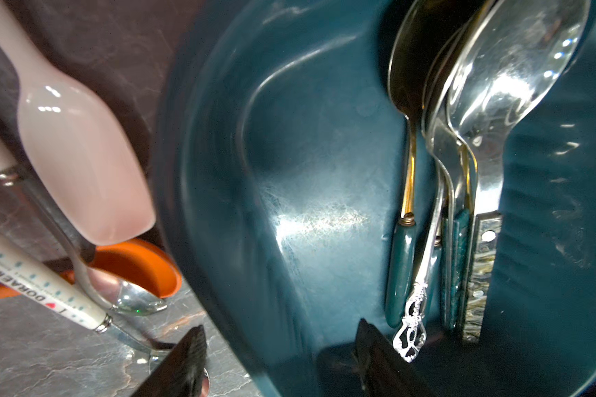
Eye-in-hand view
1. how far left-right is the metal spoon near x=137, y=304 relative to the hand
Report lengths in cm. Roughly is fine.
8 centimetres to the left.
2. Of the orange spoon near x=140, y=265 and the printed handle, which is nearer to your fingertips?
The orange spoon.
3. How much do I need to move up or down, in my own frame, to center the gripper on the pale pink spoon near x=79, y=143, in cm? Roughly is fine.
7 centimetres up.
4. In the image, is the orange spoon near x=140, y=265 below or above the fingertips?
Above.
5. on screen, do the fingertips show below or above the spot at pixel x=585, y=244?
Below.
